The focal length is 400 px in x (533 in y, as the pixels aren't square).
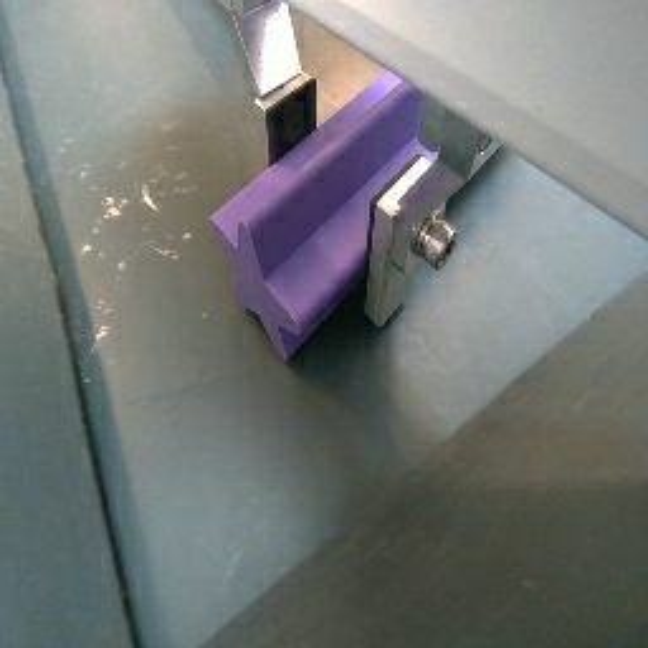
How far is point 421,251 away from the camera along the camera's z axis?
0.120m

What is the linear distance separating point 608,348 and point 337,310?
0.086 metres

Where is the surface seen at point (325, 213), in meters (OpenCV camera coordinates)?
(0.003, -0.027, 0.131)

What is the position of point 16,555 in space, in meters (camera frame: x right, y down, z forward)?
(-0.069, 0.040, 0.090)

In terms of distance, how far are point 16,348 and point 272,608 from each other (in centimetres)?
9.5

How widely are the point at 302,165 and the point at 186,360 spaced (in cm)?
6.5

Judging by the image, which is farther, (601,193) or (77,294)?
(77,294)

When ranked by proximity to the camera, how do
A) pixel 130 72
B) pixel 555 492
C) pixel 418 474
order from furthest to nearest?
pixel 130 72
pixel 418 474
pixel 555 492

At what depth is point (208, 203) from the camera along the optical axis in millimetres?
169

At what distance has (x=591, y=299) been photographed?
0.148 metres

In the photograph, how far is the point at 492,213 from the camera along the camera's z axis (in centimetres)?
16.7

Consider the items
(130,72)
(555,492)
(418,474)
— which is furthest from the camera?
(130,72)

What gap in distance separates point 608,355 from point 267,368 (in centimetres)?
10.6

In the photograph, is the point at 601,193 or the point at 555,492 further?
the point at 555,492

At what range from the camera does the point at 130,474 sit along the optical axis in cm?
12.3

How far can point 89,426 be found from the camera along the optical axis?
129 mm

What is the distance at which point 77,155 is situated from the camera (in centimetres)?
18.2

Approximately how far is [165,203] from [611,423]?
0.166m

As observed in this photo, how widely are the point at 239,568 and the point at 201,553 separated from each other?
0.46 inches

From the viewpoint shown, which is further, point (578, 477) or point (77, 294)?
point (77, 294)

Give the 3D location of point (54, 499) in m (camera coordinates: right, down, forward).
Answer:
(-0.068, 0.034, 0.101)

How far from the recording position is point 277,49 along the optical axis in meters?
0.131

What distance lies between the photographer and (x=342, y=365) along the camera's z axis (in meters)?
0.138
